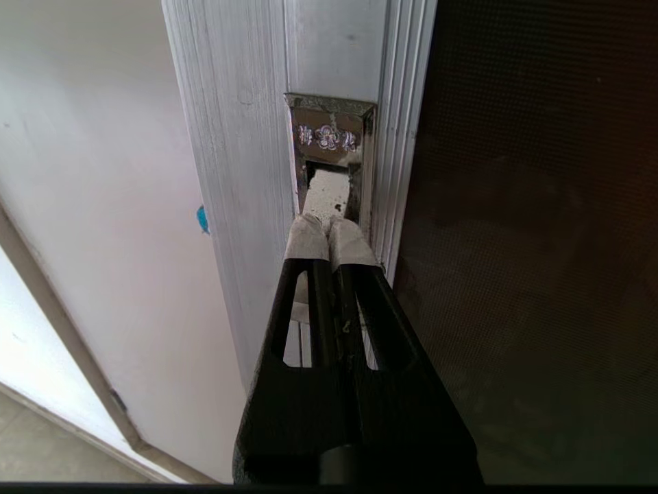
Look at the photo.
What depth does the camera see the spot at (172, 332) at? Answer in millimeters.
778 mm
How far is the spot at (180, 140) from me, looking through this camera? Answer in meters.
0.480 m
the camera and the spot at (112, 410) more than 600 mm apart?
yes
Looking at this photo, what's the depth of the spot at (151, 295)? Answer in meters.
0.728 m
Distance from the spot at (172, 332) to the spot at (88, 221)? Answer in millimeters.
244 mm
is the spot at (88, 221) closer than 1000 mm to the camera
yes
